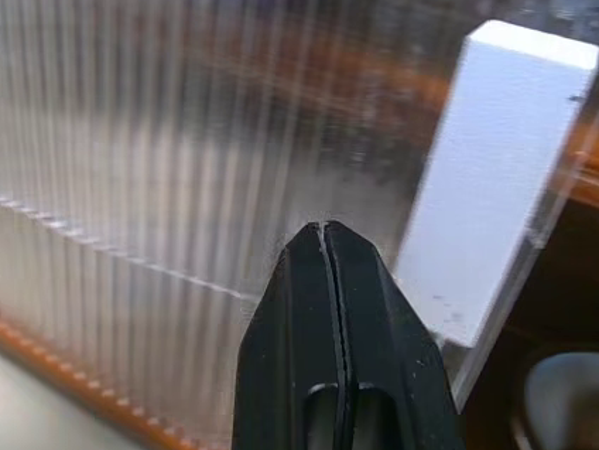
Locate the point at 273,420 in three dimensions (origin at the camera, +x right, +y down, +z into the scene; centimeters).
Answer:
(-0.3, 2.3, 6.7)

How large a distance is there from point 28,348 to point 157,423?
7.4cm

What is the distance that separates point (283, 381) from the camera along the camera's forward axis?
2.78 inches

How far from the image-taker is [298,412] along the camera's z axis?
6.7 cm

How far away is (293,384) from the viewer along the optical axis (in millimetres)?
70

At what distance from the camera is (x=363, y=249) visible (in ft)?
0.313

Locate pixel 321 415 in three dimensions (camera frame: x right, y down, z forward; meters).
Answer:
(0.003, 0.024, 0.070)

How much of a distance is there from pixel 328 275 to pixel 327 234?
0.059ft

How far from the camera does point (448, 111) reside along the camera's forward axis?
11.9 centimetres

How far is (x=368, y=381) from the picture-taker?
69 mm

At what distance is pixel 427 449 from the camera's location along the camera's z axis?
0.215 feet

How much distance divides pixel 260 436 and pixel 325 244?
3.8 cm

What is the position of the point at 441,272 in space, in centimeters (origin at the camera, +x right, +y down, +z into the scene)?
(2.9, 1.0, 11.7)

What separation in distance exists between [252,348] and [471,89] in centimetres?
7.1

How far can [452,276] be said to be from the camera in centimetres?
11.7

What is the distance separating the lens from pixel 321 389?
6.9cm
